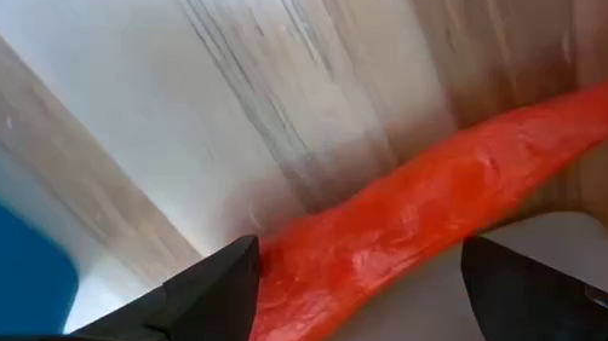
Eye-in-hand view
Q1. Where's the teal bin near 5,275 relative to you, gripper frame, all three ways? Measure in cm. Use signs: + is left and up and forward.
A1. (10.5, -0.8, 0.2)

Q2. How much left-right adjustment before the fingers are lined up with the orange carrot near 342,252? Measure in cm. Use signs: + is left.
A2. 0.6

